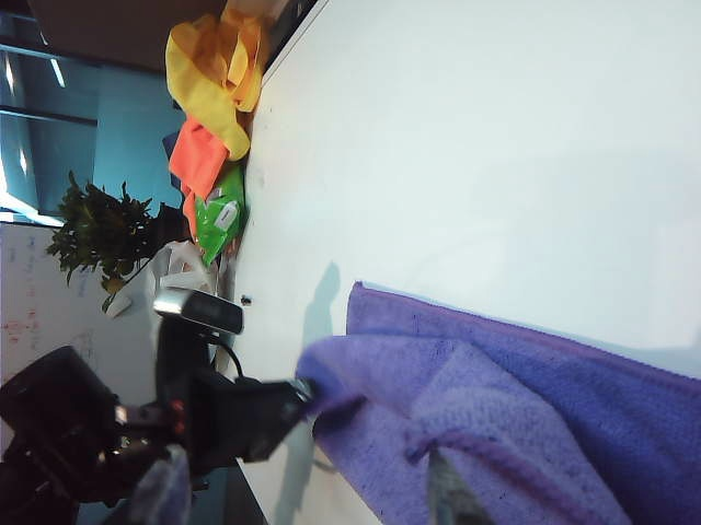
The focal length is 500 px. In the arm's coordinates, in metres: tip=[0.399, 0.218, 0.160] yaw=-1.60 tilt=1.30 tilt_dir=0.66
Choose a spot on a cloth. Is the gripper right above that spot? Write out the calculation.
Cloth: pixel (631, 412)
Where the gripper would land: (698, 449)
Gap right in the image ≈ -0.020 m
Gap up in the image ≈ 0.010 m
Image right, in the arm's axes = (cos(yaw), sin(yaw)) = (cos(-1.60), sin(-1.60)) = (-0.029, -1.000)
Image up, in the arm's axes = (-sin(yaw), cos(yaw)) = (1.000, -0.029)
Move = gap right × image right + gap up × image up = -0.020 × (-0.029, -1.000) + 0.010 × (1.000, -0.029) = (0.011, 0.020) m
New position = tip + move = (0.399, 0.218) + (0.011, 0.020) = (0.410, 0.238) m
Length of the move = √(0.011² + 0.020²) = 0.023 m
Lined up (within 0.02 m)? 0.023 ≥ 0.02, so no
